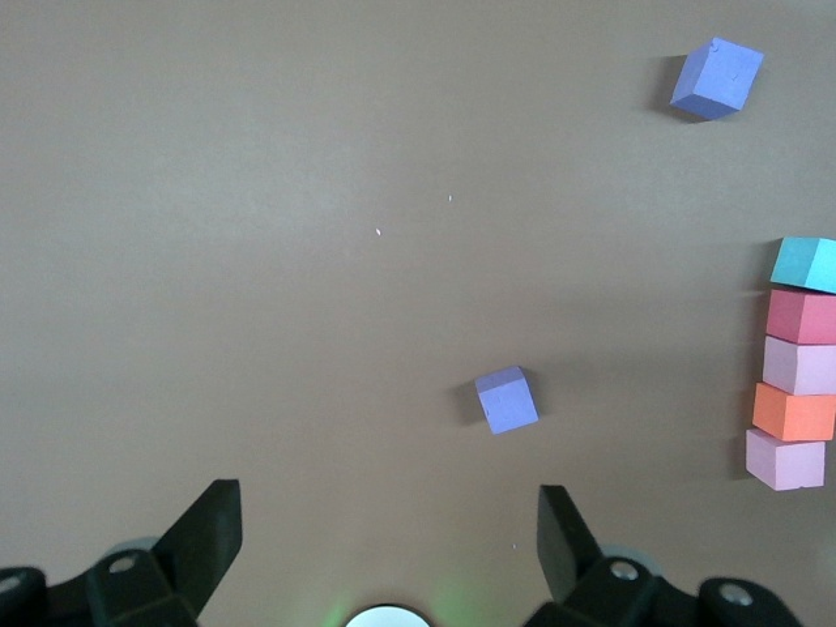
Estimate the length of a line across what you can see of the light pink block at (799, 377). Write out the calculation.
True span ≈ 6.2 cm
Edges: (797, 395), (803, 346)
Span in the image = sqrt((803 - 797)^2 + (395 - 346)^2) = 49 px
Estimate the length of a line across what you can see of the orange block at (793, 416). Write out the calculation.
True span ≈ 5.7 cm
Edges: (790, 440), (797, 396)
Span in the image = sqrt((797 - 790)^2 + (440 - 396)^2) = 45 px
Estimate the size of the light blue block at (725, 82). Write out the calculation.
True span ≈ 7.8 cm
Edges: (683, 66), (749, 91)
Span in the image = sqrt((749 - 683)^2 + (91 - 66)^2) = 71 px
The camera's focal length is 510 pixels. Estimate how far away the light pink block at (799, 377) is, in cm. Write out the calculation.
Depth = focal length * true span / span in the image = 510 * 6.2 / 49 = 64.5 cm
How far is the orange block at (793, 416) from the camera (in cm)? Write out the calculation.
Depth = focal length * true span / span in the image = 510 * 5.7 / 45 = 64.6 cm
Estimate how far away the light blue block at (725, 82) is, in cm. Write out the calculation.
Depth = focal length * true span / span in the image = 510 * 7.8 / 71 = 56.0 cm
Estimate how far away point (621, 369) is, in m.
0.68
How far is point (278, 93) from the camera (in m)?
0.62
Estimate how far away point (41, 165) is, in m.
0.64
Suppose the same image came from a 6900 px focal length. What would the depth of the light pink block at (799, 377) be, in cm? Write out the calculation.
Depth = focal length * true span / span in the image = 6900 * 6.2 / 49 = 873.1 cm
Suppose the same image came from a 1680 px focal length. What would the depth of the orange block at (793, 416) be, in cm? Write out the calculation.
Depth = focal length * true span / span in the image = 1680 * 5.7 / 45 = 212.8 cm
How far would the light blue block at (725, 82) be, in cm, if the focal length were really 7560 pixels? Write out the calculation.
Depth = focal length * true span / span in the image = 7560 * 7.8 / 71 = 830.5 cm
